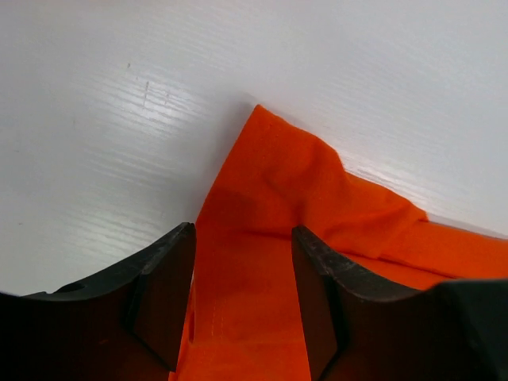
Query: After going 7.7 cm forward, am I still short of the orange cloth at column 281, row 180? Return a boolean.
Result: False
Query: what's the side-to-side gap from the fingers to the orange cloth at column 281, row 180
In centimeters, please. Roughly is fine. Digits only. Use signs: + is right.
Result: 2
